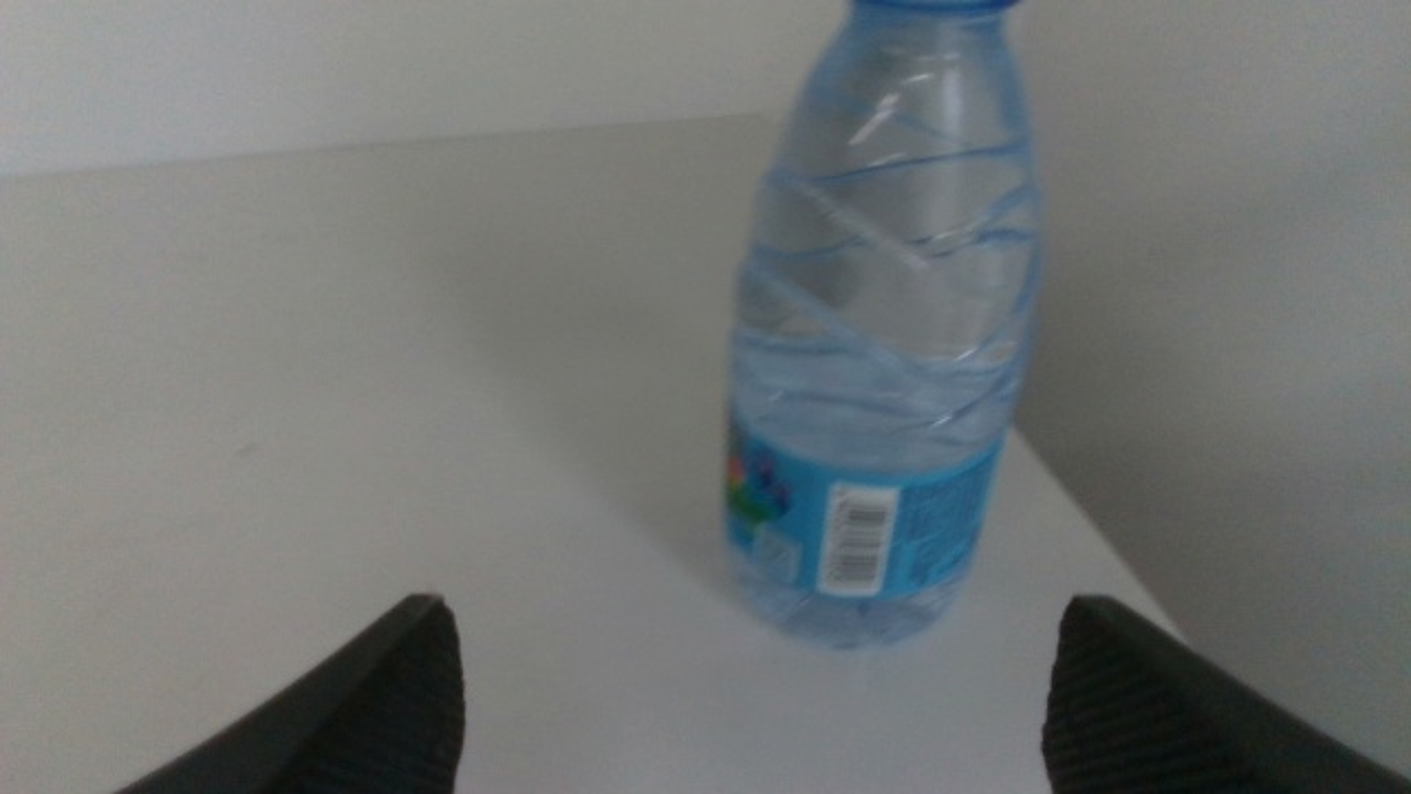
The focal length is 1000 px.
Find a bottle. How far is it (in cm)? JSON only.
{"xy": [889, 272], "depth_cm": 19.2}
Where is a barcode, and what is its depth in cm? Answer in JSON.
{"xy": [860, 506], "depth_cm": 21.7}
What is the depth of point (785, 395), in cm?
21.2
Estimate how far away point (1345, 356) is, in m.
0.392
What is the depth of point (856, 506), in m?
0.217
